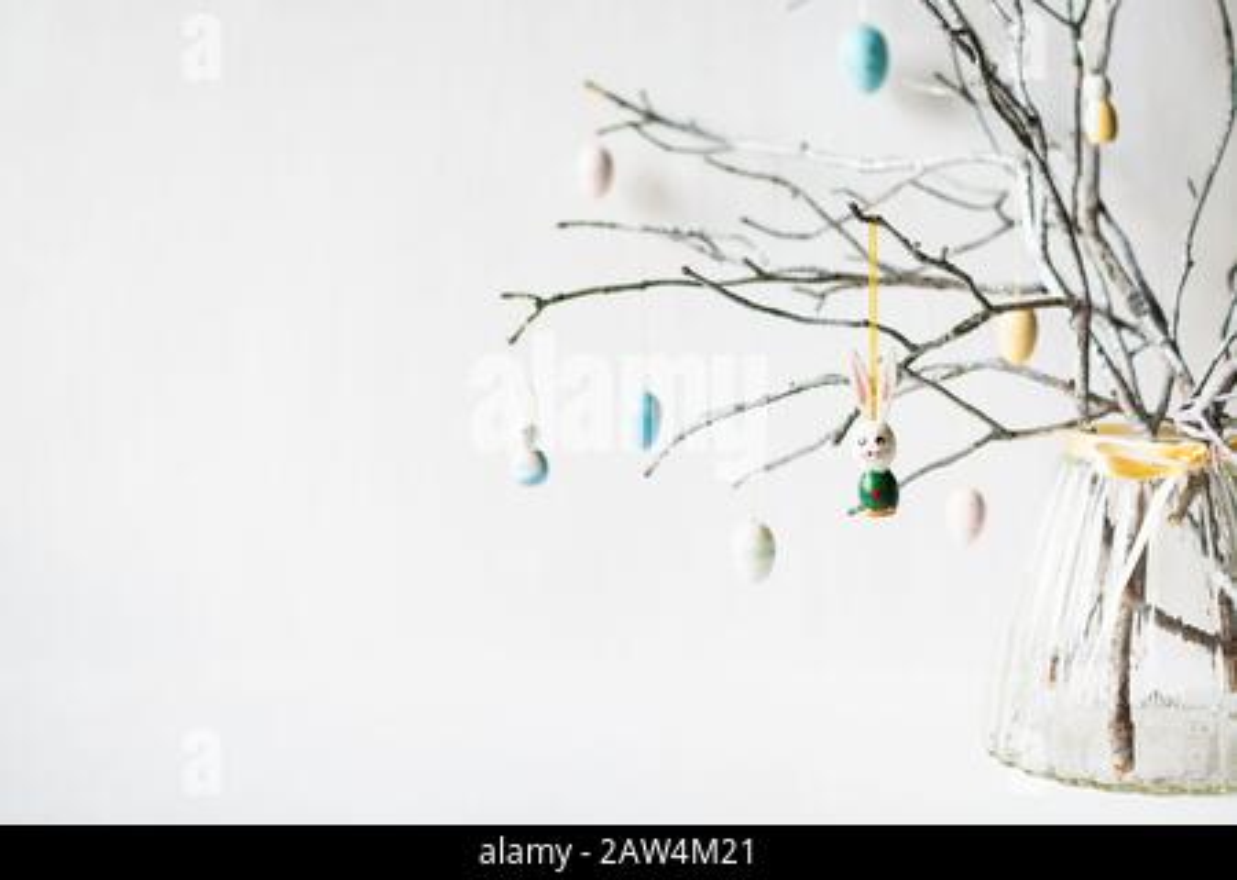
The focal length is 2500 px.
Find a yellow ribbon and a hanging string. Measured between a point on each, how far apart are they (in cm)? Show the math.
Yellow ribbon: pixel (1139, 452), depth ≈ 126.5 cm
Hanging string: pixel (872, 323), depth ≈ 123.9 cm
Difference across the image ≈ 15.2 cm
Depth difference = 126.5 − 123.9 = 2.6 cm
Straight-line distance = √(difference across the image² + depth difference²) = √(15.2² + 2.6²) = 15.4 cm
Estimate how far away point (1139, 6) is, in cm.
144.7
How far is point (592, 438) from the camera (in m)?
1.487
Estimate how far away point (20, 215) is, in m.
1.480
